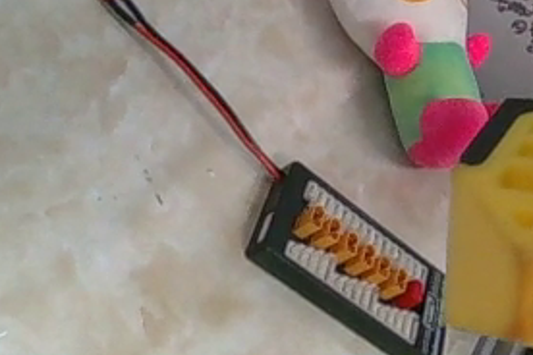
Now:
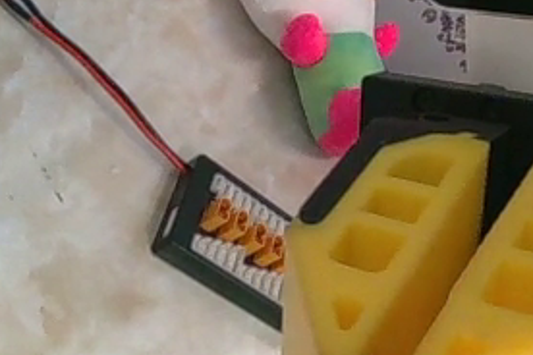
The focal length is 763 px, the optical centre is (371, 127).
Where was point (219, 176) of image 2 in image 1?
[312, 183]
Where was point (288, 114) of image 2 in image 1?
[378, 123]
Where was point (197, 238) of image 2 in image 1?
[291, 244]
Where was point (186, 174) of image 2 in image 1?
[280, 180]
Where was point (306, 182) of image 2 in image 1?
[395, 191]
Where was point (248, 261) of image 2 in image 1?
[339, 269]
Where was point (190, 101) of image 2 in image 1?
[283, 108]
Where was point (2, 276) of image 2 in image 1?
[106, 275]
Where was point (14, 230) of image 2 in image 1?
[117, 230]
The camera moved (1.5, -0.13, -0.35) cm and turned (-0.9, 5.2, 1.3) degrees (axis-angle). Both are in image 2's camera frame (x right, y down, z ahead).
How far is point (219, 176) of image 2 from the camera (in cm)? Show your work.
In image 1: (312, 183)
Lens distortion: small
With the camera's turn undone = (312, 183) rotated by (0.9, -5.2, -1.3) degrees = (243, 174)
Disparity in x = 243 − 219 = 24 px
Pixels from centre = 243 − 371 = -128 px
Depth = (focal length × move right − pixels from centre × move ahead) / disparity = (763 × 1.5 − (-128) × (-0.35)) / 24 = (1144.5 − 44.8) / 24 = 1099.7 / 24 = 45.8 cm
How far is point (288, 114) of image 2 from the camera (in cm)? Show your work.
In image 1: (378, 123)
Lens distortion: small
With the camera's turn undone = (378, 123) rotated by (0.9, -5.2, -1.3) degrees = (308, 112)
Disparity in x = 308 − 288 = 20 px
Pixels from centre = 308 − 371 = -63 px
Depth = (focal length × move right − pixels from centre × move ahead) / disparity = (763 × 1.5 − (-63) × (-0.35)) / 20 = (1144.5 − 22.05) / 20 = 1122.45 / 20 = 56.1 cm
